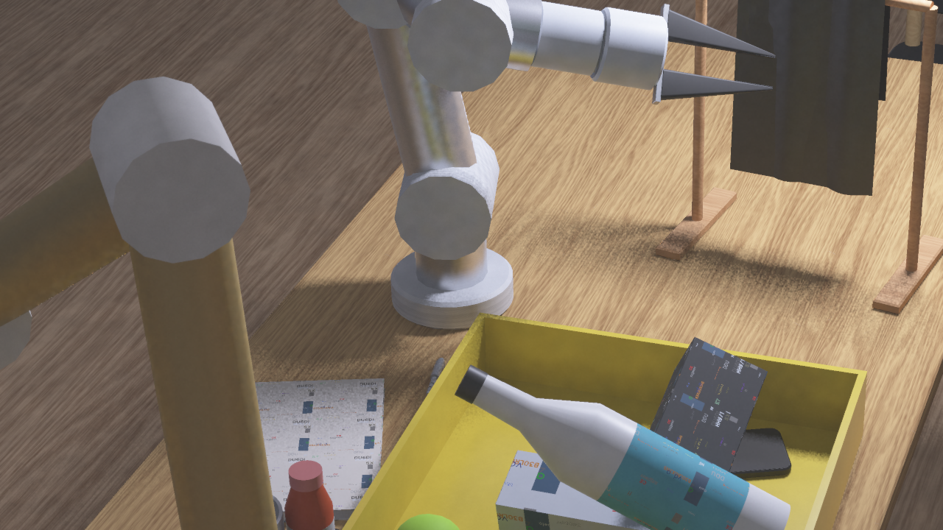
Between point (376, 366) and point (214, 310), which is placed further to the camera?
point (376, 366)

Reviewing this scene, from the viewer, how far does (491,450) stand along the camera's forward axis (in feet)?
7.123

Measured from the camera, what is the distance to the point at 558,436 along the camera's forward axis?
1869 millimetres

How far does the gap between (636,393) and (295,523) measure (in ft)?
1.468

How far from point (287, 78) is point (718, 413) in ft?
10.458

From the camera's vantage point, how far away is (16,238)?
149.4 centimetres

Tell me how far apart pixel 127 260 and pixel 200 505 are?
2.925 meters

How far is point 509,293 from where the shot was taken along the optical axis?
2.394 m

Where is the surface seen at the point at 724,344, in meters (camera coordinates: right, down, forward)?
(0.269, 0.084, 2.328)

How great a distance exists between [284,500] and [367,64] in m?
3.092

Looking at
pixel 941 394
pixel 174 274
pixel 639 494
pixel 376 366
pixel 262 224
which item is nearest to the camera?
pixel 174 274

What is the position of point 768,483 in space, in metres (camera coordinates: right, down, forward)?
(0.285, 0.211, 2.107)

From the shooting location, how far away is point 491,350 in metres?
2.268

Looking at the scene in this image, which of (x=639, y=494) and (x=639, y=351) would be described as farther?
(x=639, y=351)

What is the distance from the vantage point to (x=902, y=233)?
251.5 cm

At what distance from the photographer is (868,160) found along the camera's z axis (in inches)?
93.47

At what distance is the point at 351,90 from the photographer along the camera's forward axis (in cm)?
499.3
